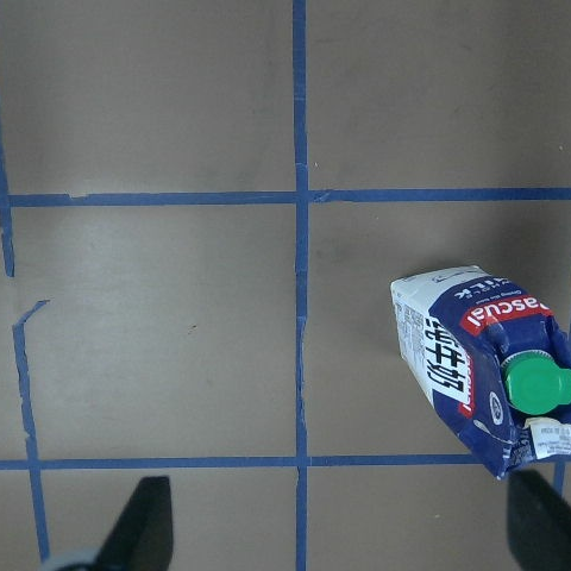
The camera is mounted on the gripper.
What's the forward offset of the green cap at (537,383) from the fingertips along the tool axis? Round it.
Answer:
Approximately 5 inches.
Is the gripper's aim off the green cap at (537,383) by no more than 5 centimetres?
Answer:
No
